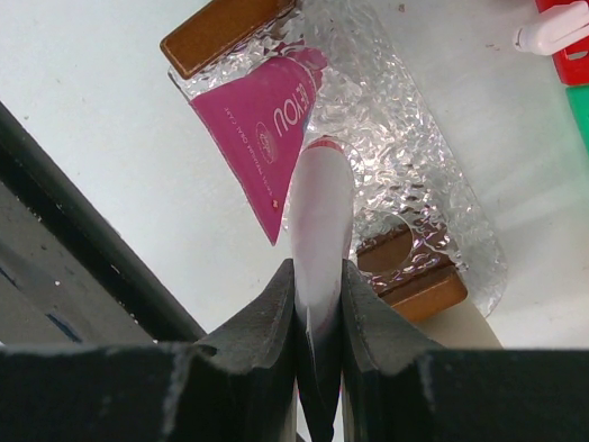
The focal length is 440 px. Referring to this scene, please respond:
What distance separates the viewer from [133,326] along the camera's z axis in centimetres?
37.3

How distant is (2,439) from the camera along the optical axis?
0.105 feet

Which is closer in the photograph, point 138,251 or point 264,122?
point 264,122

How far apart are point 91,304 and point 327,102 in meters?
0.253

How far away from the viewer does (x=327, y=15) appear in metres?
0.248

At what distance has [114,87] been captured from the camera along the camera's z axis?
0.284 metres

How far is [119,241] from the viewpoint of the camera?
0.341 m

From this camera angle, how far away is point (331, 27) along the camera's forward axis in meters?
0.249

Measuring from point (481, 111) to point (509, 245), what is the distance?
0.333 ft

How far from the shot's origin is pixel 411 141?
0.277 m

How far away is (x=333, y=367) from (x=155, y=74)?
0.765 ft

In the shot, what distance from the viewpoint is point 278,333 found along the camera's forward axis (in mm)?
85

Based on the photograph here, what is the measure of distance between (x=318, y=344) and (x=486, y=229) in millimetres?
233

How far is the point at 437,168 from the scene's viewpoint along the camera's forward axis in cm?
28.4

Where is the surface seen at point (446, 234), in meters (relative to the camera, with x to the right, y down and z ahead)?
(0.106, 0.009, 0.298)

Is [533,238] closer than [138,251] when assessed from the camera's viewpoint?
Yes

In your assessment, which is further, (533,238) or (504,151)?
(533,238)

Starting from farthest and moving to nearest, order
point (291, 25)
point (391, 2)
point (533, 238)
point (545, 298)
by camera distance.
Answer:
point (545, 298), point (533, 238), point (391, 2), point (291, 25)

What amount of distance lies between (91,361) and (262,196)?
0.297 ft

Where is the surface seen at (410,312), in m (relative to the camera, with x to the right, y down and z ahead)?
(0.065, 0.051, 0.243)

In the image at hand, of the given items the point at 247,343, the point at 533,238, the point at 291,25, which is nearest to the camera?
the point at 247,343

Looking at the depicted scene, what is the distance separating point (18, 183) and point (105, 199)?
67 mm

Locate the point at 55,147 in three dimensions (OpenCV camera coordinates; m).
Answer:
(-0.162, -0.050, 0.308)
